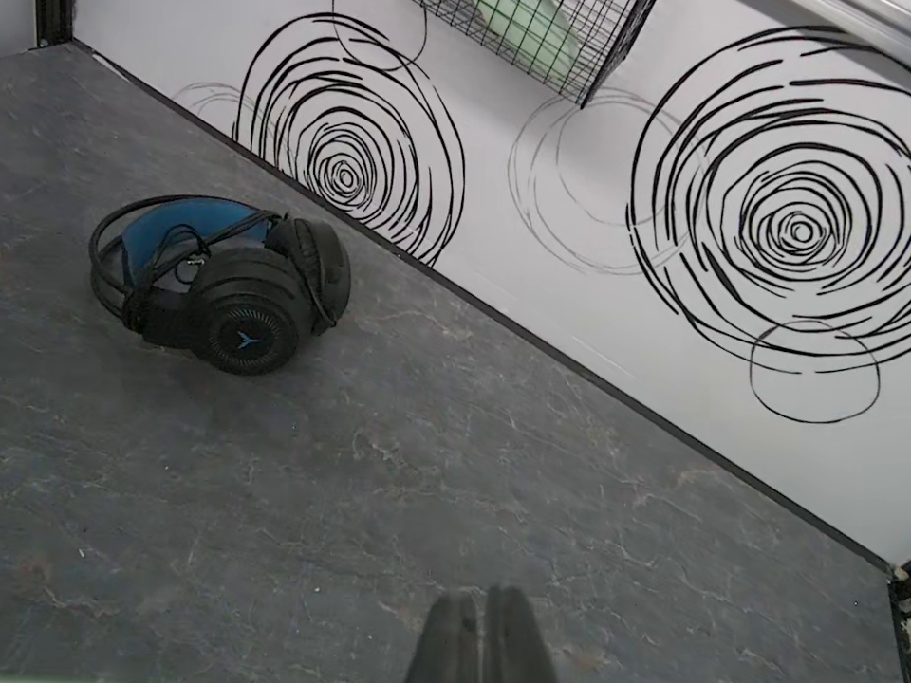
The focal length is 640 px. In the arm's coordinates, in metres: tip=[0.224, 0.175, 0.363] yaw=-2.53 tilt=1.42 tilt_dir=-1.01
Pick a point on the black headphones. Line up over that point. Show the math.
Black headphones: pixel (234, 302)
Spot straight below the gripper: below the picture
Gap right in the picture ≈ -0.098 m
Gap up in the picture ≈ 0.332 m
Picture right, in the arm's axes = (cos(yaw), sin(yaw)) = (cos(-2.53), sin(-2.53)) = (-0.819, -0.574)
Picture up, in the arm's axes = (-sin(yaw), cos(yaw)) = (0.574, -0.819)
Move = gap right × picture right + gap up × picture up = -0.098 × (-0.819, -0.574) + 0.332 × (0.574, -0.819) = (0.271, -0.216) m
New position = tip + move = (0.224, 0.175) + (0.271, -0.216) = (0.495, -0.041) m
Length of the move = √(0.271² + (-0.216)²) = 0.347 m
Lined up before the move (within 0.02 m)? 0.347 ≥ 0.02, so no
